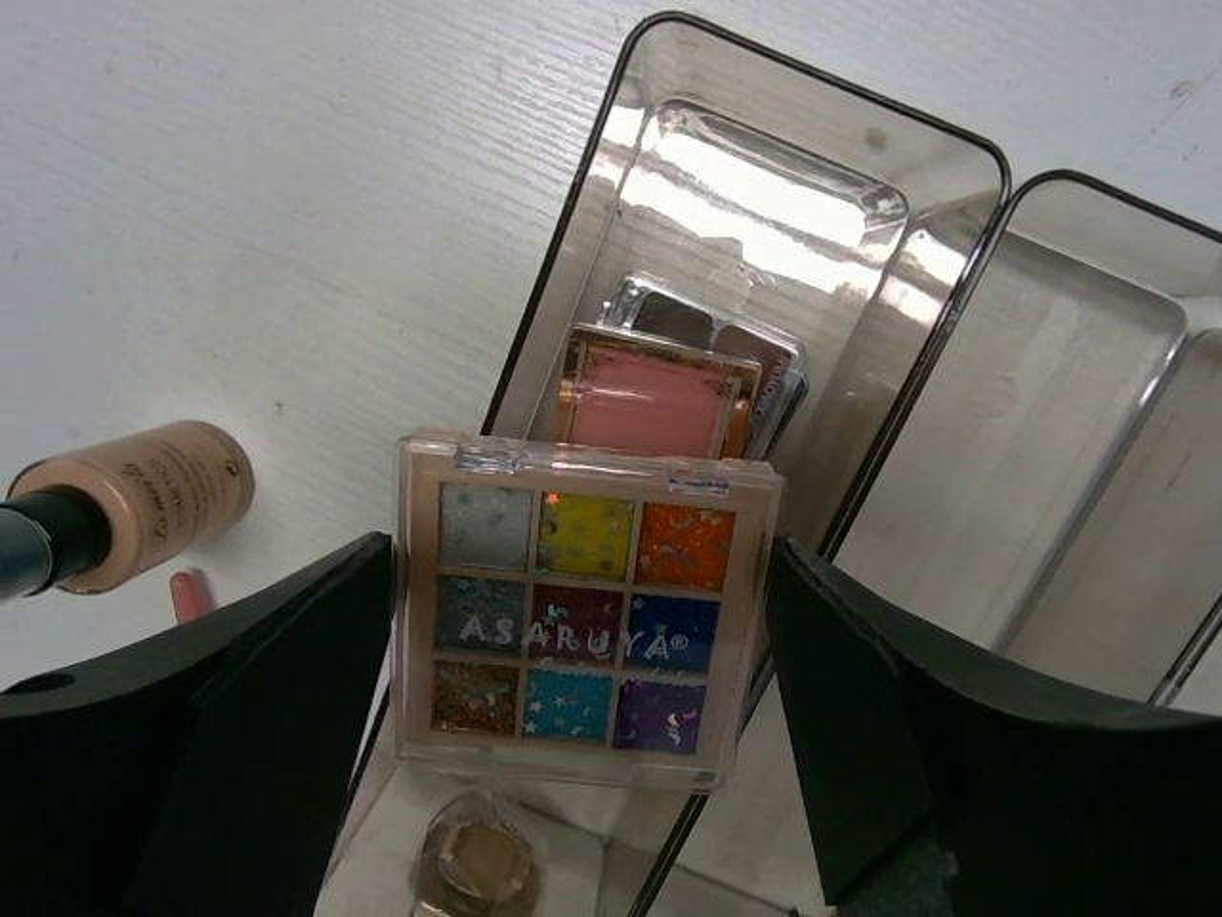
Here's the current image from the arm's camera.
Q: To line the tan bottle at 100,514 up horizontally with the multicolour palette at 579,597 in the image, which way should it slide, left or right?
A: Right.
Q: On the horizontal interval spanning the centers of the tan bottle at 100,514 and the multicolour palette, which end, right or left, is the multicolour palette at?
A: Right.
